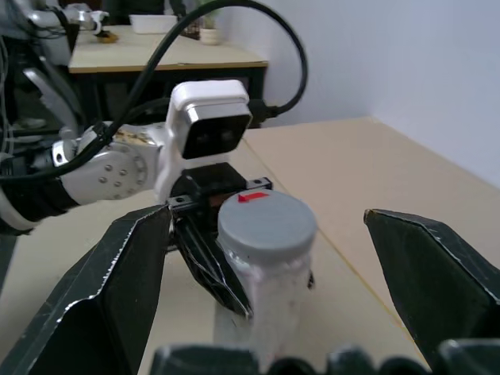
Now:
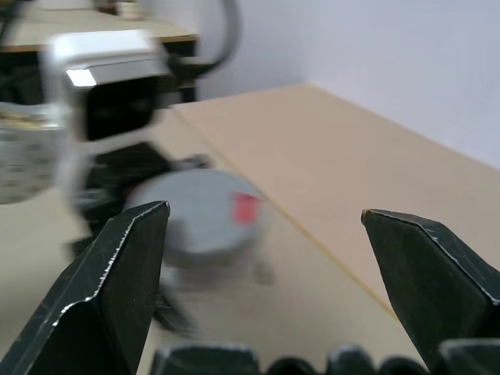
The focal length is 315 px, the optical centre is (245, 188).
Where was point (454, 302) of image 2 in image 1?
on the gripper
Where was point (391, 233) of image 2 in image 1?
on the gripper
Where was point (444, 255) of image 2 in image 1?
on the gripper
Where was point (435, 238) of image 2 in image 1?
on the gripper
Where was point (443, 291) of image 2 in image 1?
on the gripper
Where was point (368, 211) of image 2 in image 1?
on the gripper
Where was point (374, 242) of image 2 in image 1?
on the gripper
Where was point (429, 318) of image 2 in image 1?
on the gripper
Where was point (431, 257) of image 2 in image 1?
on the gripper
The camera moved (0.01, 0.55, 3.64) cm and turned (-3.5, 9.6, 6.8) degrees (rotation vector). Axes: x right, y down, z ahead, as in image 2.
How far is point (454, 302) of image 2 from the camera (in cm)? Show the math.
Match in image 1: it moves with the camera, so can't triangulate
Depth by eye ≈ 6.3 cm
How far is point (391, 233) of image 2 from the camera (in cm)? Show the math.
Match in image 1: it moves with the camera, so can't triangulate
Depth by eye ≈ 8.5 cm
